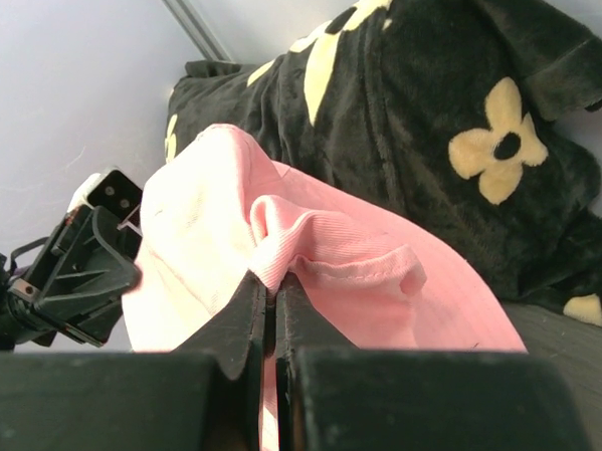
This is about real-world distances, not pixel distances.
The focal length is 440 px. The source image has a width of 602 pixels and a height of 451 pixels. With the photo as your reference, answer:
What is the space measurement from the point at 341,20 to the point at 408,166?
149 mm

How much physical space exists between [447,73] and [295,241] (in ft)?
0.89

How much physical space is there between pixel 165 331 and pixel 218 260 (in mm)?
100

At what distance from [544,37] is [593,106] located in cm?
8.6

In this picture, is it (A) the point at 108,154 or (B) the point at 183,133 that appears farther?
(A) the point at 108,154

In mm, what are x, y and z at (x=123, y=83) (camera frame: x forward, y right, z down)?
(731, -306, -244)

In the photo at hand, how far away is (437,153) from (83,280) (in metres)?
0.29

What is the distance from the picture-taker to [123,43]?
0.72 meters

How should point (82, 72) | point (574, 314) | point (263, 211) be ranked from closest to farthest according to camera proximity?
1. point (263, 211)
2. point (574, 314)
3. point (82, 72)

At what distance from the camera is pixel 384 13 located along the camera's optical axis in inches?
13.83

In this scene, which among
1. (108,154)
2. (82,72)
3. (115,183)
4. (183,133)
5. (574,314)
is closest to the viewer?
(115,183)

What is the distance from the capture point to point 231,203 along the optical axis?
161 mm

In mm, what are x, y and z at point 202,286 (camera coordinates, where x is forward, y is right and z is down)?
(166, -38, 24)

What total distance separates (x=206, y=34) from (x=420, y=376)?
83.4cm

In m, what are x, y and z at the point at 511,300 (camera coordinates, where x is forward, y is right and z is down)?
(0.467, 0.221, 0.079)

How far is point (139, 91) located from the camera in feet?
2.45

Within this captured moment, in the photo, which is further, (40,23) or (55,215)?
(55,215)

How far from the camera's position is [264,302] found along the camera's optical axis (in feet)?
0.36

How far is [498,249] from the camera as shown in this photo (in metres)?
0.41

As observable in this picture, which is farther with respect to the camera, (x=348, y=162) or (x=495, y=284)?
(x=495, y=284)

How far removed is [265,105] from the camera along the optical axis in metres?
0.48

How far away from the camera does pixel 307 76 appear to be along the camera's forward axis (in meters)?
0.41

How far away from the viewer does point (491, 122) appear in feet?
1.17
